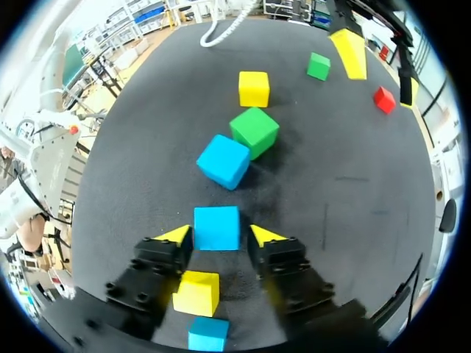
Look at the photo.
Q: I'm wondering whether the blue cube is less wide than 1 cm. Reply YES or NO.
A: NO
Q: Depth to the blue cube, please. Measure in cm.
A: 9.8
